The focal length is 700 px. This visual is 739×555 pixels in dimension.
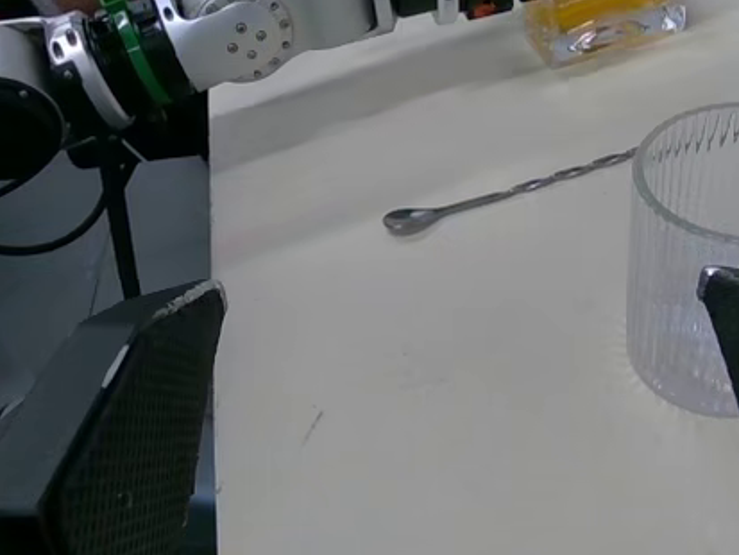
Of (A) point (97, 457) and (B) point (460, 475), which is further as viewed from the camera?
(B) point (460, 475)

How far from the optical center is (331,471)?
27.7cm

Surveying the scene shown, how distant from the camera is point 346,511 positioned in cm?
26.5

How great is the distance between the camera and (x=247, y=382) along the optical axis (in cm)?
31.4

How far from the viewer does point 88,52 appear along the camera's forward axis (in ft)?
1.192

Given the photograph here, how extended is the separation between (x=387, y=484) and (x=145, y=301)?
0.664ft

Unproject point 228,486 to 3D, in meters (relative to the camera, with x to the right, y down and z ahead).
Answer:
(-0.055, 0.082, 0.282)

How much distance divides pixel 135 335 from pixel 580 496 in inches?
8.45

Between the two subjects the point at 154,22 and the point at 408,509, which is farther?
the point at 154,22

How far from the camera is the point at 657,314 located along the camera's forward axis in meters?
0.239

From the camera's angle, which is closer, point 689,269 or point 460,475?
point 689,269

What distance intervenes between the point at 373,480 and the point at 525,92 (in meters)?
0.254

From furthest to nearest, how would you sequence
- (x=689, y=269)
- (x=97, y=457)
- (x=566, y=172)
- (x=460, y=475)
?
1. (x=566, y=172)
2. (x=460, y=475)
3. (x=689, y=269)
4. (x=97, y=457)

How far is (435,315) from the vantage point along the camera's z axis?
31.6cm

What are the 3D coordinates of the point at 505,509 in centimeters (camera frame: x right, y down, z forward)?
(4.9, 8.3, 25.3)

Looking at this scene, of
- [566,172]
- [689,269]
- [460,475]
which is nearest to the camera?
[689,269]

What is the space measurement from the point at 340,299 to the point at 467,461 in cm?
10.2

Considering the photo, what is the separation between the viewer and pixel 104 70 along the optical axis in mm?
370

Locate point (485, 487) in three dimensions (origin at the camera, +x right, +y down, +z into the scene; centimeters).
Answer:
(4.3, 7.7, 26.0)

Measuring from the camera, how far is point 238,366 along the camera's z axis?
12.61 inches

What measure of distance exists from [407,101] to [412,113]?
0.57 inches

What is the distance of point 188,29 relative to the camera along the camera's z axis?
36.4 centimetres

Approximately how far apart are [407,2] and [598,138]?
13.0cm
